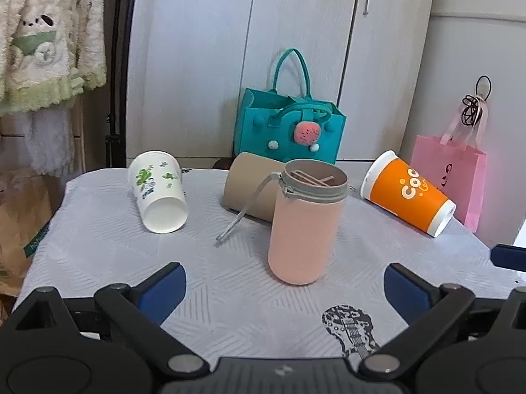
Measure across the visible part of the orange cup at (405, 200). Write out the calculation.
True size ≈ 7.0 cm
Edges: (395, 216), (421, 176)
Apparent size = √((421 − 395)² + (216 − 176)²) = 48 px
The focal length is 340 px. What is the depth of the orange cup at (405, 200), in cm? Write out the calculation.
Distance from the camera = focal length × true size / apparent size = 340 × 7.0 / 48 = 49.6 cm
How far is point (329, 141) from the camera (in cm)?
93.7
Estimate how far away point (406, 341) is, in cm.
6.6
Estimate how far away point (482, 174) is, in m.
0.861
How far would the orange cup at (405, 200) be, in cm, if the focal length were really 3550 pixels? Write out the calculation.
Distance from the camera = focal length × true size / apparent size = 3550 × 7.0 / 48 = 517.7 cm
